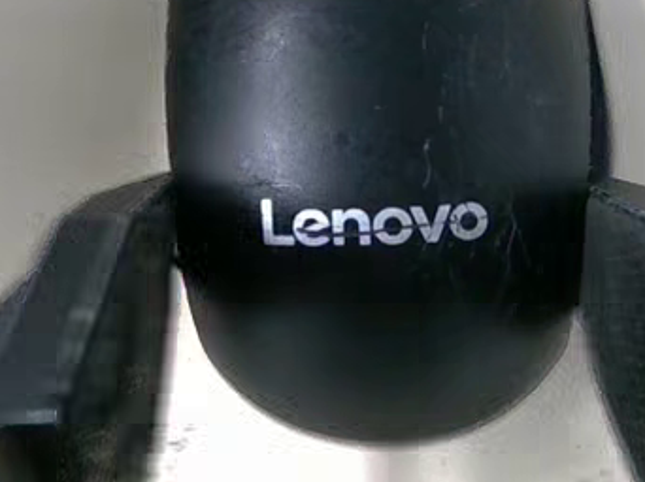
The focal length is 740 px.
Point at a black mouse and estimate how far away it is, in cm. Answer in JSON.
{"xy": [380, 59], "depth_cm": 8.5}
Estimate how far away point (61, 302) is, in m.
0.063
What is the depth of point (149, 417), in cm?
7.5
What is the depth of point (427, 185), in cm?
8.2
